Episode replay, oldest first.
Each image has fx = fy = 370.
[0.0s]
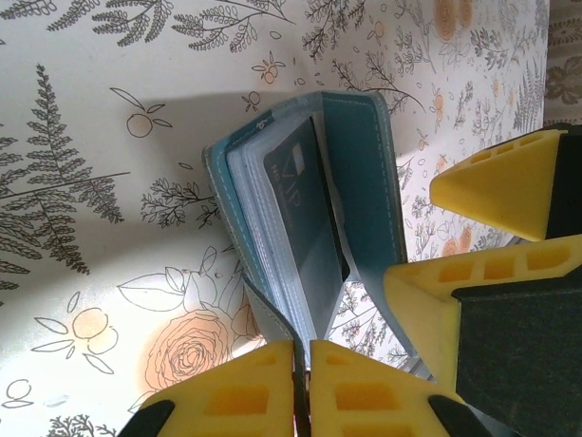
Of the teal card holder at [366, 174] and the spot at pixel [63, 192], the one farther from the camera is the teal card holder at [366, 174].
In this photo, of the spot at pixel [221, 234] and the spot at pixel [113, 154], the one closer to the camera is the spot at pixel [113, 154].
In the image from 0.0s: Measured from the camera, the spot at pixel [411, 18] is 24.2 cm away.
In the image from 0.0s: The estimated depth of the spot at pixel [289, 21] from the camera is 16.6 cm.
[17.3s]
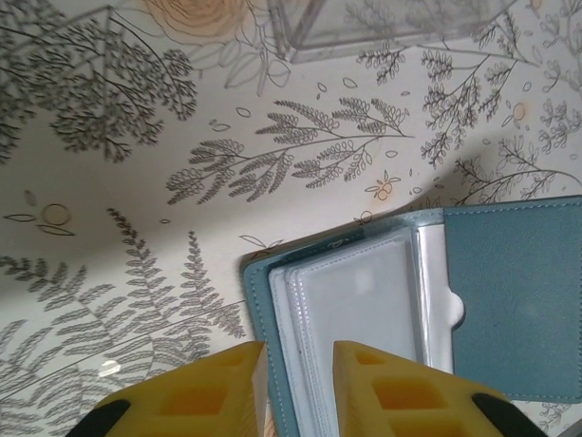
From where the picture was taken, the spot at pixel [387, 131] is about 16.5 cm away.
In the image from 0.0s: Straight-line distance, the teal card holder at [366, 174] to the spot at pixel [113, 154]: 9.6 cm.
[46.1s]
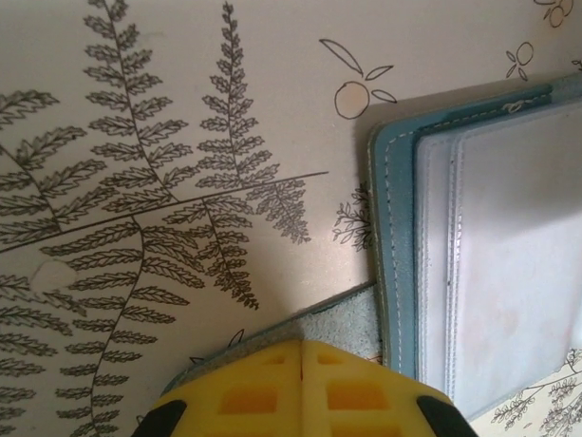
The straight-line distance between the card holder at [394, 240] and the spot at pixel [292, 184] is 2.8 cm.
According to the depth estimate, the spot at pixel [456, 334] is 10.2 cm from the camera.
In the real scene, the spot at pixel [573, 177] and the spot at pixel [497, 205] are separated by 2.9 cm, point to point.
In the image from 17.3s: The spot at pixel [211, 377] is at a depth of 7.1 cm.
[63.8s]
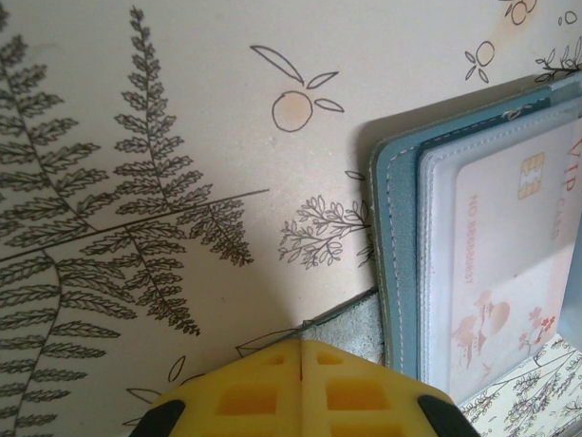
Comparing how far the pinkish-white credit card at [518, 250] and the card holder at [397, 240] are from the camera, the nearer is the card holder.
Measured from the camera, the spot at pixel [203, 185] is 7.0 cm away.
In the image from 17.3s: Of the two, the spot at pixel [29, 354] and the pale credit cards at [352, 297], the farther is the pale credit cards at [352, 297].
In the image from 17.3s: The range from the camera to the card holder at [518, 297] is 16.9 cm.
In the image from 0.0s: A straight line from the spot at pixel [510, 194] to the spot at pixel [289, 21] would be 13.7 cm long.
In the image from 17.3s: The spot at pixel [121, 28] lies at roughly 11.8 cm from the camera.
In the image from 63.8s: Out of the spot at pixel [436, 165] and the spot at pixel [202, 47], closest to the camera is the spot at pixel [202, 47].
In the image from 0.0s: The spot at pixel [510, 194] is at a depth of 18.5 cm.
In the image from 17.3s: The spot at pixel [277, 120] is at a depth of 14.4 cm.
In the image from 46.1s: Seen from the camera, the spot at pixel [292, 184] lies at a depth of 8.0 cm.
